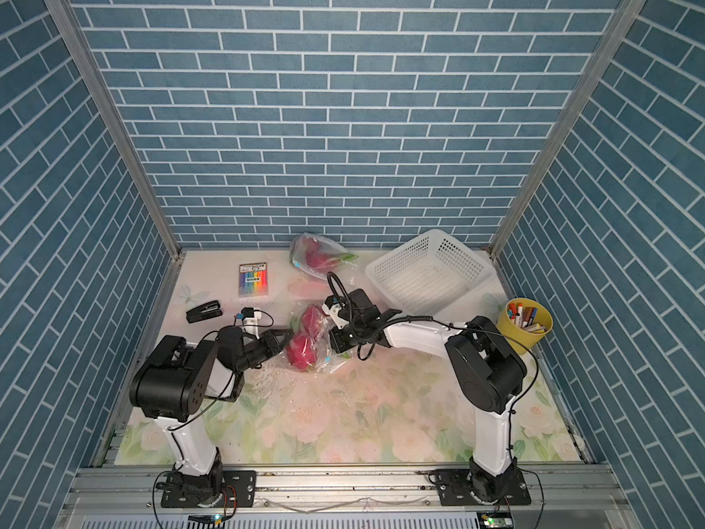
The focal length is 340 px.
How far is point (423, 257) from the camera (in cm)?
118.8
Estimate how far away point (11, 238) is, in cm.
60.5
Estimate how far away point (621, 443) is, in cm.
74.9
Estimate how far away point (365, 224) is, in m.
1.195
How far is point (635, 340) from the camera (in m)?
0.716
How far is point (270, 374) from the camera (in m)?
0.927
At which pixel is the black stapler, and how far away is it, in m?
(210, 309), 1.043 m
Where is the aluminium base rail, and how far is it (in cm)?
(303, 508), 73.3 cm
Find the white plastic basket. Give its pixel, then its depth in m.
(430, 271), 1.171 m
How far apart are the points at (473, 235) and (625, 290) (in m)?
0.542
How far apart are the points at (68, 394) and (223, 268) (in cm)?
57.2
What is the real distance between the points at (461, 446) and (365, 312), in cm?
40.9
